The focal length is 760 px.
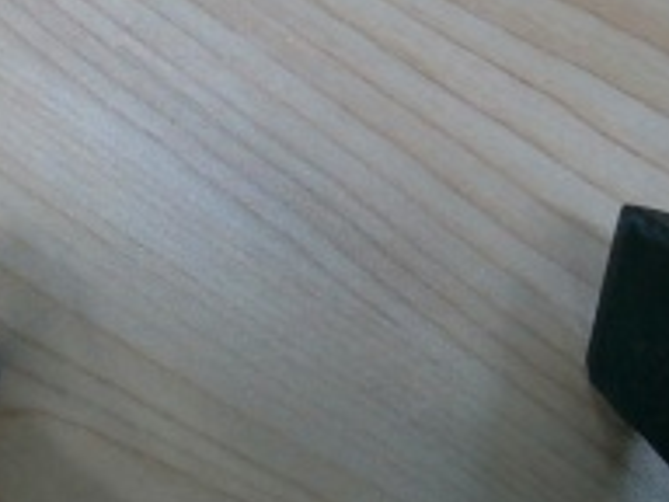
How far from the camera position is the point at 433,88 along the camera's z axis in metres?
0.124

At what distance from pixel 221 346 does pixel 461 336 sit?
1.28 inches

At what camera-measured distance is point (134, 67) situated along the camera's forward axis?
11.8 centimetres

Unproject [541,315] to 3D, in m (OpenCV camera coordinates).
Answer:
(0.028, 0.009, 0.110)

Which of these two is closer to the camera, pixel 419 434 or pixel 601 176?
pixel 419 434

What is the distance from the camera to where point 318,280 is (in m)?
0.108

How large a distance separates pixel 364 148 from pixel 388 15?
2.7 centimetres

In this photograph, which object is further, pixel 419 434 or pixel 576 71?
pixel 576 71

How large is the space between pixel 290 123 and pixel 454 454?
0.175ft

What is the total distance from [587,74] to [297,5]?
0.048 metres

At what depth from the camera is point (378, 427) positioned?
3.97 inches

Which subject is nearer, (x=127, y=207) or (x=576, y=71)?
(x=127, y=207)

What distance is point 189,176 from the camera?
11.2cm

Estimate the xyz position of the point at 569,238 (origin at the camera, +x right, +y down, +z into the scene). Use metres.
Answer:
(0.033, -0.002, 0.116)

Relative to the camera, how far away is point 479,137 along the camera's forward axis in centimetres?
12.1

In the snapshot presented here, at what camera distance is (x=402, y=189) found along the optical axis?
0.116m

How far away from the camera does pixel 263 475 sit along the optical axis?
0.316 feet

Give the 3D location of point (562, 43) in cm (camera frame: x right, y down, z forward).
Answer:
(3.7, -3.5, 13.1)

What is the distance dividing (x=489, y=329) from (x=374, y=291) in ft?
0.053

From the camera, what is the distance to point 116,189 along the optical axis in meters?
0.109

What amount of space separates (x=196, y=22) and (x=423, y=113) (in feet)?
0.132
